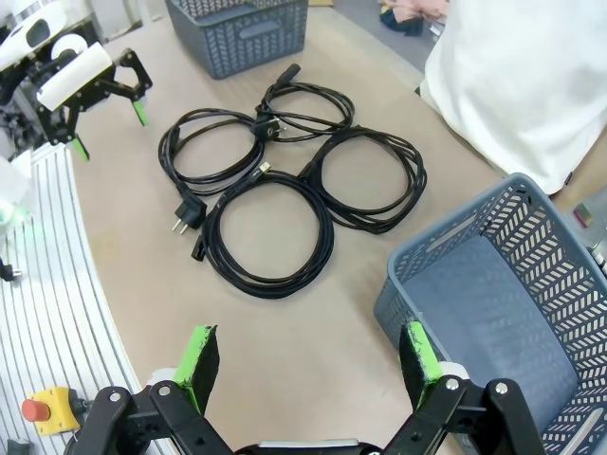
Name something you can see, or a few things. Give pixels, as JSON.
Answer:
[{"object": "cables", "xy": [325, 237]}]

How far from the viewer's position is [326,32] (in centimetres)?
66.9

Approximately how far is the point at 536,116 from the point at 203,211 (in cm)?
50.3

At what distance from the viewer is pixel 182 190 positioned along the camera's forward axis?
443 millimetres

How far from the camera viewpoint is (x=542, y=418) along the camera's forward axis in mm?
319

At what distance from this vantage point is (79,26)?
0.25 meters

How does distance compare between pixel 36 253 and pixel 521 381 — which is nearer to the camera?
pixel 521 381

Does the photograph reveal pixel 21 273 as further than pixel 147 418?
Yes

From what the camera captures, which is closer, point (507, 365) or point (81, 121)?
point (507, 365)

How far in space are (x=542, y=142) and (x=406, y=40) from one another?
2150 mm

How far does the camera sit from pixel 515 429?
0.07 m

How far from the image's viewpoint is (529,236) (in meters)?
0.36

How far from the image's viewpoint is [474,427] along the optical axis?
3.38 inches

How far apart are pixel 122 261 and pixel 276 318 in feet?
0.73

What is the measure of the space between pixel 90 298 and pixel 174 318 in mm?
262

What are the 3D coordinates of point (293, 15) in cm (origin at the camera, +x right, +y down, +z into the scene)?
(-1.9, -40.4, 54.0)

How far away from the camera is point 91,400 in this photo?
1.471 feet

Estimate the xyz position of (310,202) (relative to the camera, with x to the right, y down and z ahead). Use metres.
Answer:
(0.009, -0.044, 0.456)
